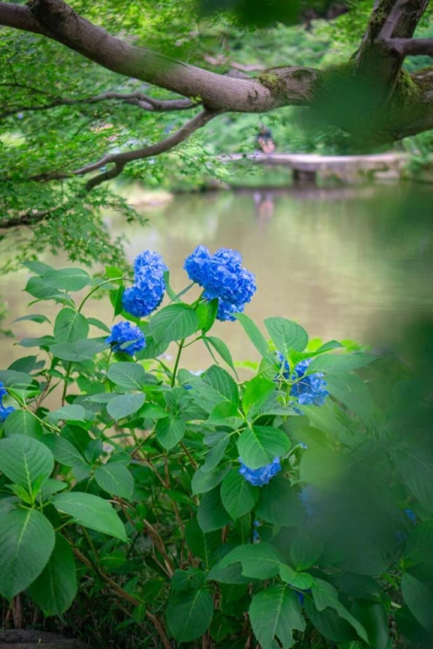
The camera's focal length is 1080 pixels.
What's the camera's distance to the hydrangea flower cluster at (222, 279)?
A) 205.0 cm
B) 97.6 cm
A) 205.0 cm
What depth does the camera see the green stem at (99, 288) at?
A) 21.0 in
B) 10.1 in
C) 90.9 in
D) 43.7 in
C) 90.9 in
